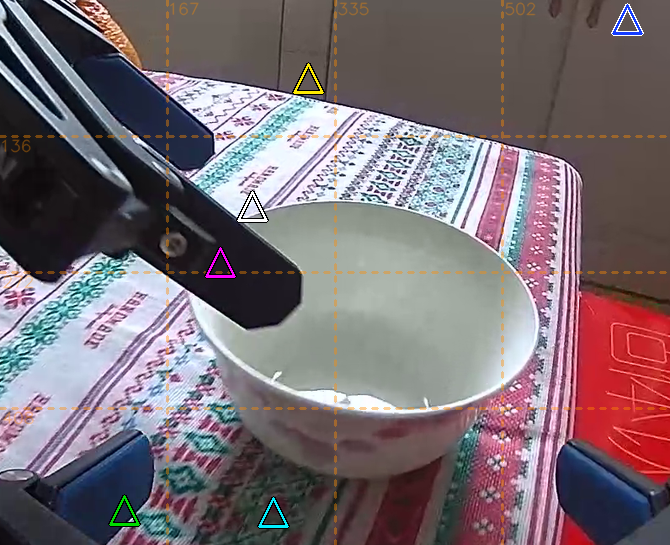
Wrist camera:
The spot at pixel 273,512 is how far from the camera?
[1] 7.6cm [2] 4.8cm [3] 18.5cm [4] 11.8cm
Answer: 3
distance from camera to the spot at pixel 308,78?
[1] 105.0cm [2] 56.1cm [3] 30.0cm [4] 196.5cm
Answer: 1
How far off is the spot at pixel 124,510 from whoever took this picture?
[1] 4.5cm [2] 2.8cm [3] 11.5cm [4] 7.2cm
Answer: 3
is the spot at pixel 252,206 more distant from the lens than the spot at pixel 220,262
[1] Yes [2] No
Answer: 1
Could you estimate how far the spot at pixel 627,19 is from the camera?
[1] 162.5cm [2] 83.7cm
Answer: 2
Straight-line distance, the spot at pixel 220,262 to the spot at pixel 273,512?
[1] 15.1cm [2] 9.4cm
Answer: 2
